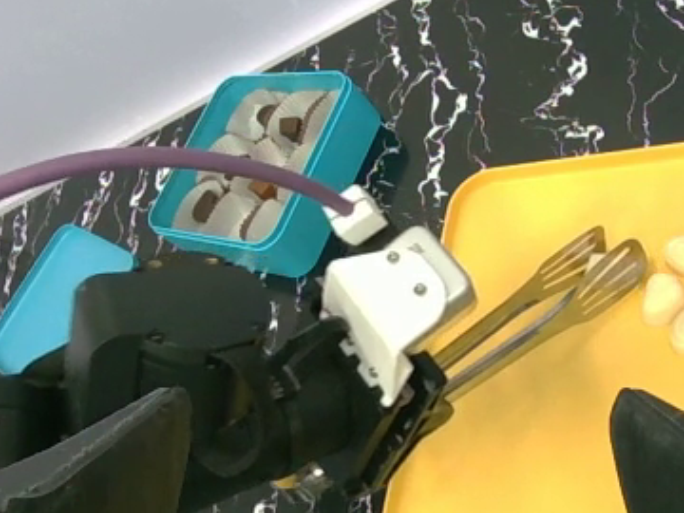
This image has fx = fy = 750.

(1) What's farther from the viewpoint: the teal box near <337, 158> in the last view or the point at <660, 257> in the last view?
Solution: The teal box near <337, 158> in the last view.
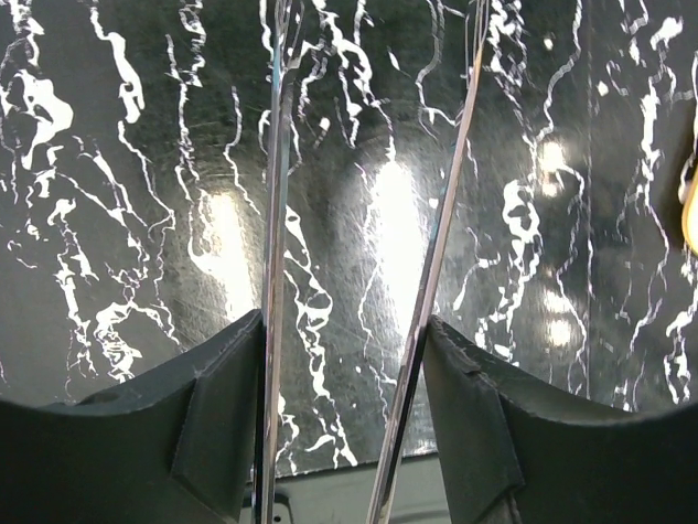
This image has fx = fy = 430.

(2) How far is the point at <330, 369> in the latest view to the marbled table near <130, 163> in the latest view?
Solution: About 20cm.
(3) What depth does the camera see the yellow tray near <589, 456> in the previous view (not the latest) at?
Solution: About 44cm.
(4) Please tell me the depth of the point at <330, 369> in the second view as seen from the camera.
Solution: About 32cm.
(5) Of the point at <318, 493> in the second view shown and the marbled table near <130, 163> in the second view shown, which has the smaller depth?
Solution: The marbled table near <130, 163> in the second view shown.
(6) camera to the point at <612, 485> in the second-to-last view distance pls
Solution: About 43cm.
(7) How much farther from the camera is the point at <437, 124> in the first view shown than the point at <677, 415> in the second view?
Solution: 63cm.
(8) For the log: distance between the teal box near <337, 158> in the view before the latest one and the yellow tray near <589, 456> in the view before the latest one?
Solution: About 35cm.
